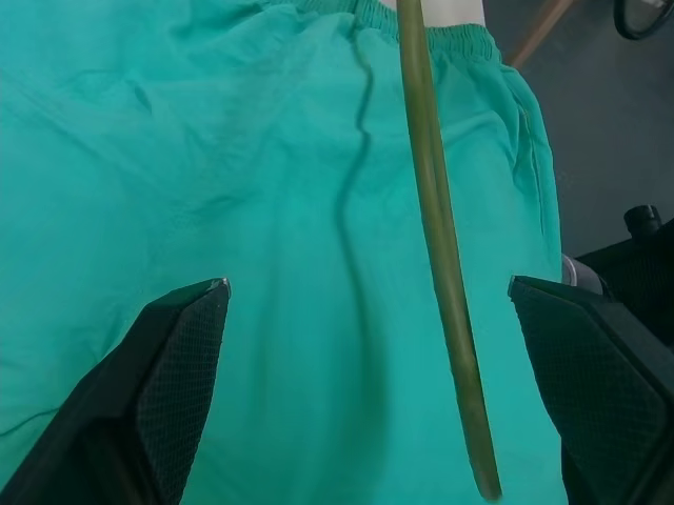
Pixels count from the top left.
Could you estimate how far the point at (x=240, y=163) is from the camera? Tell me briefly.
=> The depth is 18.8 centimeters.
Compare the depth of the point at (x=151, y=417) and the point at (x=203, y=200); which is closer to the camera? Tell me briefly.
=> Going with the point at (x=151, y=417).
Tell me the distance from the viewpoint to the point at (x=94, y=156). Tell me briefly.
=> About 17.2 centimeters from the camera.
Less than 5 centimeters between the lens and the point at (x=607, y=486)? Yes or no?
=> no
